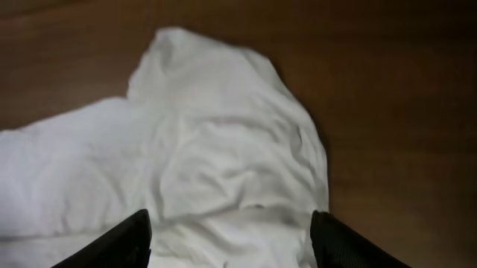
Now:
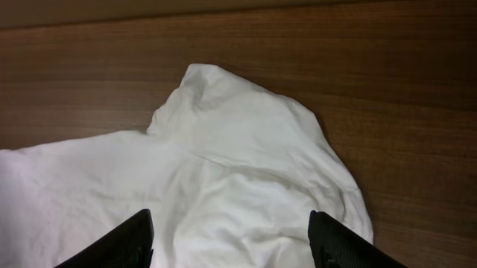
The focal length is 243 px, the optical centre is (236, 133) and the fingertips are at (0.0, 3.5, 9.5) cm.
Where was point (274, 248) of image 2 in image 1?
[243, 181]
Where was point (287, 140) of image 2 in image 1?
[249, 88]
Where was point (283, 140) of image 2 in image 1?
[245, 88]
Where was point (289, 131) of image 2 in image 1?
[250, 80]
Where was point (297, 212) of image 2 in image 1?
[260, 149]
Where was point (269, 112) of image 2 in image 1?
[230, 65]
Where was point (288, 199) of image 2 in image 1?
[252, 139]
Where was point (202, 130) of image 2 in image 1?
[174, 88]
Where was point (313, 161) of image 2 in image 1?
[272, 103]
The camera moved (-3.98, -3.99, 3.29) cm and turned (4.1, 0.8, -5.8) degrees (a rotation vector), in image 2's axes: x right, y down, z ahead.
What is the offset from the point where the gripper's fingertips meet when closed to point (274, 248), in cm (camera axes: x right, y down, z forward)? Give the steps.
Same point in image 1: (243, 181)
Lens distortion: small
Corrected for the turn = (243, 181) rotated by (-4.1, -0.8, 5.8) degrees = (234, 200)
Parallax in y = 200 − 248 = -48 px
Pixels from centre = 200 − 133 = 67 px
Depth = (focal length × move down − pixels from centre × move ahead) ÷ parallax = (243 × (-3.99) − 67 × 3.29) ÷ (-48) = (-969.57 − 220.43) ÷ (-48) = -1190 ÷ (-48) = 24.8 cm
Right of the camera ≈ 4.0 cm
Down from the camera ≈ 11.9 cm
From the fingertips = (right, down, depth) − fingertips = (4.0, 11.9, 24.8) − (0.0, 3.5, 9.5) = (4.0, 8.4, 15.3) cm
Between the fingers? no
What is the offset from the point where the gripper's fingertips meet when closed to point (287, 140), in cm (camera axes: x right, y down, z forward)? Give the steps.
Same point in image 1: (249, 88)
Lens distortion: small
Corrected for the turn = (249, 88) rotated by (-4.1, -0.8, 5.8) degrees = (249, 107)
Parallax in x = 249 − 287 = -38 px
Pixels from centre = 249 − 236 = 13 px
Depth = (focal length × move right − pixels from centre × move ahead) ÷ parallax = (243 × (-3.98) − 13 × 3.29) ÷ (-38) = (-967.14 − 42.77) ÷ (-38) = -1009.91 ÷ (-38) = 26.6 cm
Right of the camera = (x − centre x) × depth ÷ focal length = (287 − 236) × 26.6 ÷ 243 = 5.6 cm
Down from the camera = (y − centre y) × depth ÷ focal length = (140 − 133) × 26.6 ÷ 243 = 0.8 cm
From the fingertips = (right, down, depth) − fingertips = (5.6, 0.8, 26.6) − (0.0, 3.5, 9.5) = (5.6, -2.7, 17.1) cm
Between the fingers? no
